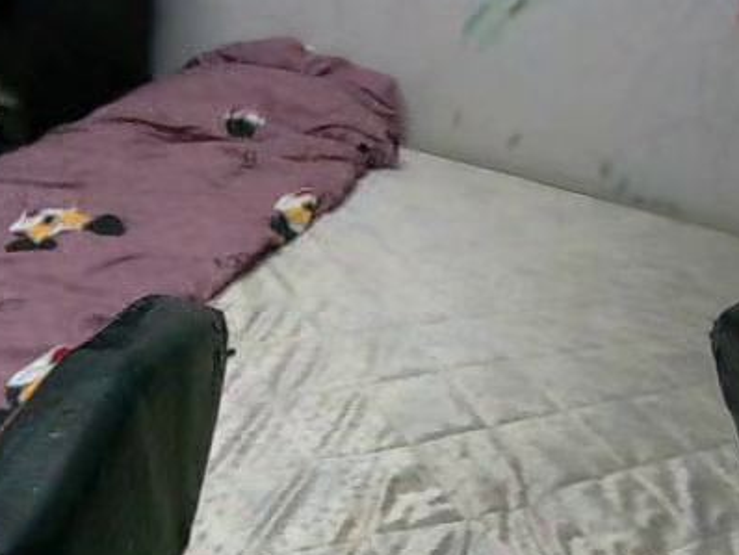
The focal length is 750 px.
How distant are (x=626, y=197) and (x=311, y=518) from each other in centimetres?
96.6

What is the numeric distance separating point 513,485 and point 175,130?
79.0 centimetres

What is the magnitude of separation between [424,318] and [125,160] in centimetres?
50.7

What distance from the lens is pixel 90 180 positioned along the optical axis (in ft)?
3.360

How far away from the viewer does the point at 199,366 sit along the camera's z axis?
9.4cm

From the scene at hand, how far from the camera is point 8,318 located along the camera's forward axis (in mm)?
736

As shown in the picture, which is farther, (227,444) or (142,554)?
(227,444)

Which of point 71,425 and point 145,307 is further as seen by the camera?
point 145,307

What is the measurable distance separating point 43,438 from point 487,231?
108.8cm

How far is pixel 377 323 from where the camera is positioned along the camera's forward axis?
0.851 metres

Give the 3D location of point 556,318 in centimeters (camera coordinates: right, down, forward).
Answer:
(23.1, 5.0, 92.0)

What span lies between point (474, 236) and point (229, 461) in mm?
593

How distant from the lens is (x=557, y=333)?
2.929 ft

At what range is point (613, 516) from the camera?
0.628m

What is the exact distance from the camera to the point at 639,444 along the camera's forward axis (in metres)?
0.722

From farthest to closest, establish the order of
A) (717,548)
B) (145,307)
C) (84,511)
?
(717,548) → (145,307) → (84,511)

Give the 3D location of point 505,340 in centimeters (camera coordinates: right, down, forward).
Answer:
(15.7, 7.2, 85.8)

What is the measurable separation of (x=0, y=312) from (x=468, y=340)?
18.66 inches

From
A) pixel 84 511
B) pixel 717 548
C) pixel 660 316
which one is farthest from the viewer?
pixel 660 316

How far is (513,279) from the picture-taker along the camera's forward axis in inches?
39.45

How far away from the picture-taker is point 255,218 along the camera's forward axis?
39.46 inches

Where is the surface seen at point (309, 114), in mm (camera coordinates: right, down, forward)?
(-99, -273, 1273)

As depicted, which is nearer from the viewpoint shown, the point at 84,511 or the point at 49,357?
the point at 84,511
